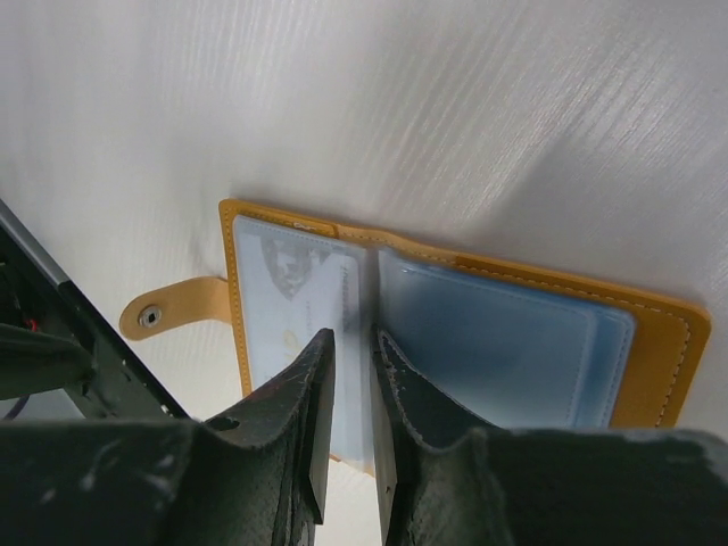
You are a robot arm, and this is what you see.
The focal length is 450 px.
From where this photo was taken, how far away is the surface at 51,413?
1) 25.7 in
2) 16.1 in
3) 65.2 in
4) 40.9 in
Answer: 2
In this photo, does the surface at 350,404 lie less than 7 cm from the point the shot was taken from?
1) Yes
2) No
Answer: 2
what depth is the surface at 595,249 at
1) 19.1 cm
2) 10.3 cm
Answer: 2
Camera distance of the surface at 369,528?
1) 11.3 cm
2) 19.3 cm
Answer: 2
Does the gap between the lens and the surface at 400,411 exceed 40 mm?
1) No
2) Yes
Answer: 2
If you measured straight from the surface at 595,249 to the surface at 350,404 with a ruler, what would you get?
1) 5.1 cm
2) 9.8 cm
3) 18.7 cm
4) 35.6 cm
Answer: 2
